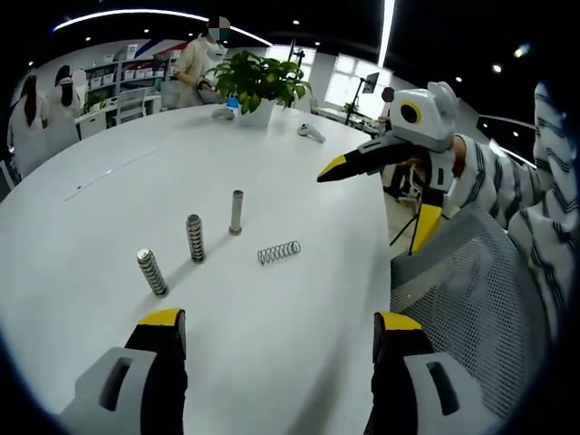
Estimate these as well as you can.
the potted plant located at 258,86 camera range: 553 mm
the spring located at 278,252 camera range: 231 mm
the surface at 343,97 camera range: 4254 mm
